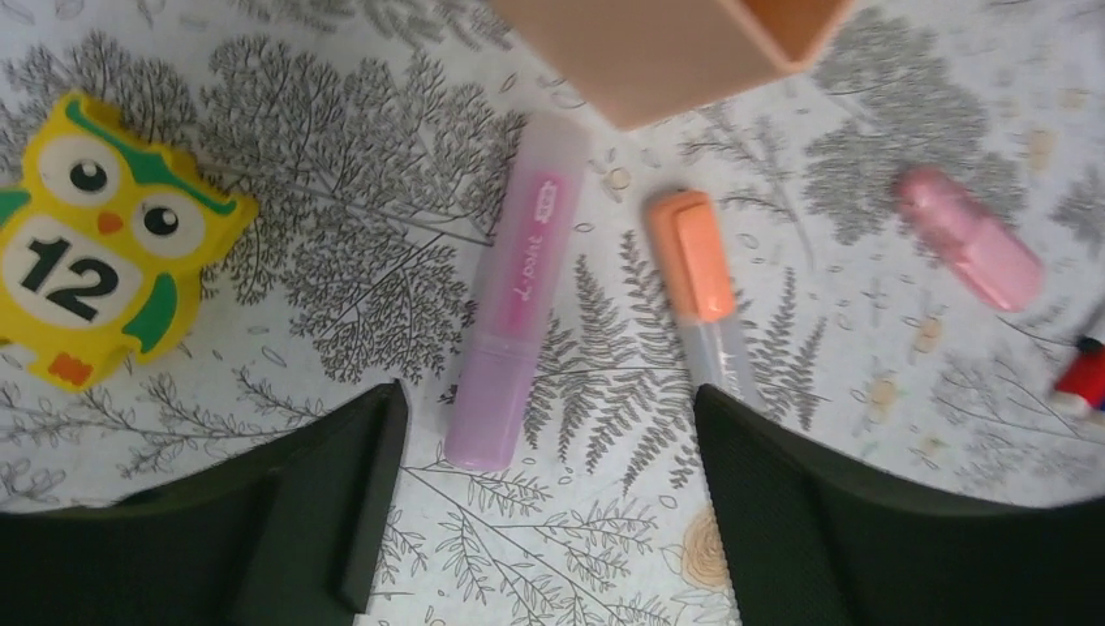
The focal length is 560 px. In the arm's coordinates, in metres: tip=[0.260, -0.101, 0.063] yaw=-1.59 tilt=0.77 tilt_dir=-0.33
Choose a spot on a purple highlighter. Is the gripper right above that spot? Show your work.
Purple highlighter: pixel (554, 146)
Spot straight below the gripper: (517, 361)
Gap right in the image ≈ 0.014 m
Gap up in the image ≈ 0.068 m
Image right, in the arm's axes = (cos(yaw), sin(yaw)) = (cos(-1.59), sin(-1.59)) = (-0.019, -1.000)
Image up, in the arm's axes = (-sin(yaw), cos(yaw)) = (1.000, -0.019)
Move = gap right × image right + gap up × image up = 0.014 × (-0.019, -1.000) + 0.068 × (1.000, -0.019) = (0.068, -0.015) m
Target = tip + move = (0.260, -0.101) + (0.068, -0.015) = (0.328, -0.116) m
Length of the move = √(0.068² + (-0.015)²) = 0.070 m
Lined up (within 0.02 m)? 0.070 ≥ 0.02, so no
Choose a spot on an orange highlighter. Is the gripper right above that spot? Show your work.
Orange highlighter: pixel (684, 231)
Spot straight below the gripper: (517, 361)
Gap right in the image ≈ 0.058 m
Gap up in the image ≈ 0.042 m
Image right, in the arm's axes = (cos(yaw), sin(yaw)) = (cos(-1.59), sin(-1.59)) = (-0.019, -1.000)
Image up, in the arm's axes = (-sin(yaw), cos(yaw)) = (1.000, -0.019)
Move = gap right × image right + gap up × image up = 0.058 × (-0.019, -1.000) + 0.042 × (1.000, -0.019) = (0.041, -0.059) m
Target = tip + move = (0.260, -0.101) + (0.041, -0.059) = (0.301, -0.160) m
Length of the move = √(0.041² + (-0.059)²) = 0.072 m
Lined up (within 0.02 m)? 0.072 ≥ 0.02, so no
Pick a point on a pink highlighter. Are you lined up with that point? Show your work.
Pink highlighter: pixel (964, 234)
Spot straight below the gripper: (517, 361)
Gap right in the image ≈ 0.190 m
Gap up in the image ≈ 0.042 m
Image right, in the arm's axes = (cos(yaw), sin(yaw)) = (cos(-1.59), sin(-1.59)) = (-0.019, -1.000)
Image up, in the arm's axes = (-sin(yaw), cos(yaw)) = (1.000, -0.019)
Move = gap right × image right + gap up × image up = 0.190 × (-0.019, -1.000) + 0.042 × (1.000, -0.019) = (0.038, -0.191) m
Target = tip + move = (0.260, -0.101) + (0.038, -0.191) = (0.298, -0.292) m
Length of the move = √(0.038² + (-0.191)²) = 0.195 m
Lined up (within 0.02 m)? 0.195 ≥ 0.02, so no
